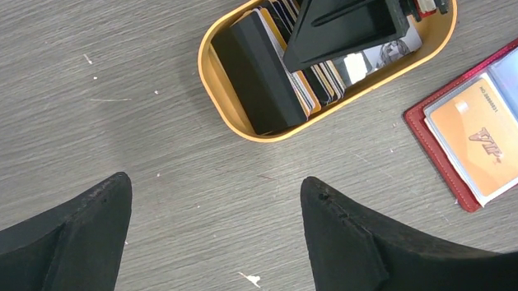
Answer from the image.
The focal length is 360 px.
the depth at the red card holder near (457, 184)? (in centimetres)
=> 29.9 cm, roughly.
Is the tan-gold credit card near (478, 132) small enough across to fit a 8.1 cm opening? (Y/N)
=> Y.
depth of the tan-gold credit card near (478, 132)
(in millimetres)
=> Close to 291 mm.
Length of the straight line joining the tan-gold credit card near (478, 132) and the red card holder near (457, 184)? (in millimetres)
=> Estimated: 46 mm.
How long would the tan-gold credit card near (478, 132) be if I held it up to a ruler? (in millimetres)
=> 91 mm.
